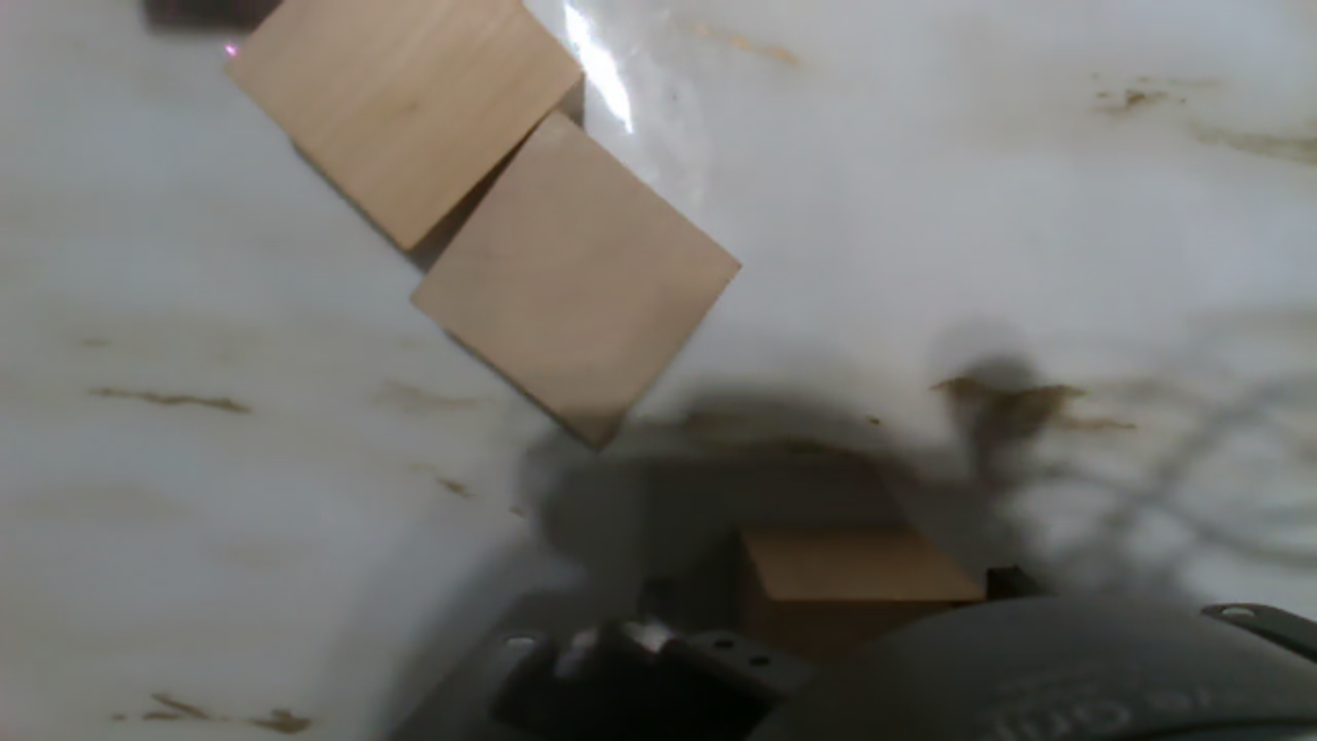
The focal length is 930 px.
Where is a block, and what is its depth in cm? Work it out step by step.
Location: (579, 278)
Edge pixels: (481, 204), (672, 357)
Apparent size = sqrt((672 - 481)^2 + (357 - 204)^2) = 245 px
True size ≈ 4.9 cm
Depth = focal length * true size / apparent size = 930 * 4.9 / 245 = 18.6 cm
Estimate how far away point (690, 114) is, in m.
0.233
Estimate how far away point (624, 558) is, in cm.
24.6
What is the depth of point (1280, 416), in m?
0.256
